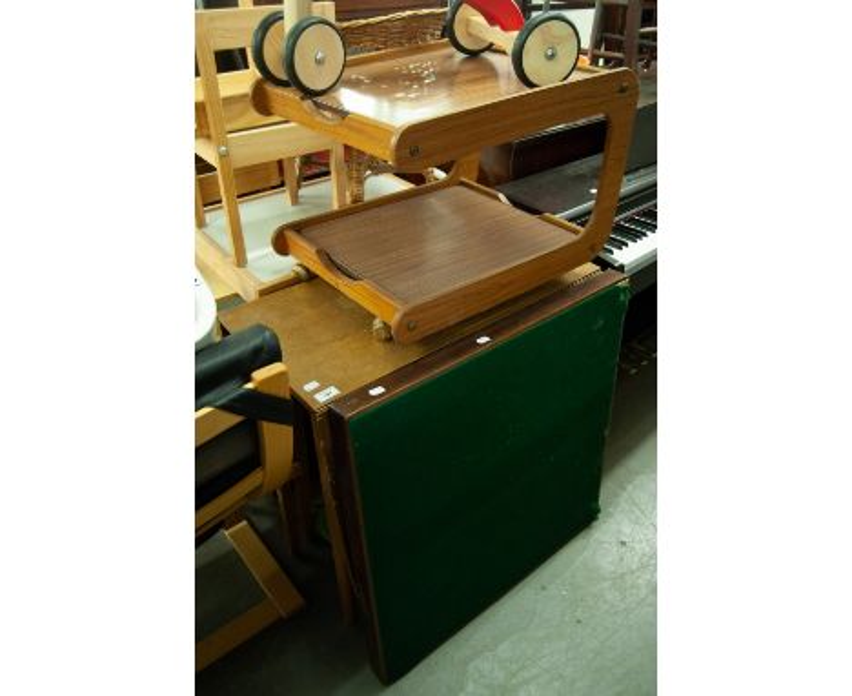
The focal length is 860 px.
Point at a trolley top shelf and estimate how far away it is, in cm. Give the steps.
Pixel: (445, 102)
Edges: (255, 106), (634, 99)
Size in pixels = sqrt((634 - 255)^2 + (106 - 99)^2) = 379 px
True size ≈ 68.7 cm
Depth = focal length * true size / size in pixels = 860 * 68.7 / 379 = 155.9 cm
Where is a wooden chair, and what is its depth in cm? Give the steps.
Pixel: (243, 480)
Edges: (239, 644), (246, 330)
Size in pixels = sqrt((246 - 239)^2 + (644 - 330)^2) = 314 px
True size ≈ 56.2 cm
Depth = focal length * true size / size in pixels = 860 * 56.2 / 314 = 153.9 cm
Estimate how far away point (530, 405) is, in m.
1.881
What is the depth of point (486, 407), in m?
1.775
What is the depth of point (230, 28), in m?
2.091
